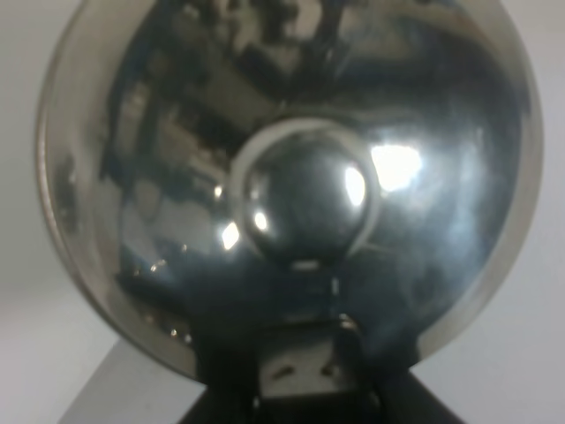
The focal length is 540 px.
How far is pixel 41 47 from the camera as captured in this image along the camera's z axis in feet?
0.633

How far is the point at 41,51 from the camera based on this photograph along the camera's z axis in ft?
0.637

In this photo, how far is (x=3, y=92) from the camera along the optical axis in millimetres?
193

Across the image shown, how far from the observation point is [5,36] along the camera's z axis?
180 millimetres

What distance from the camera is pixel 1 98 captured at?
19.4 cm

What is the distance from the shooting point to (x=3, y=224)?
0.235 meters
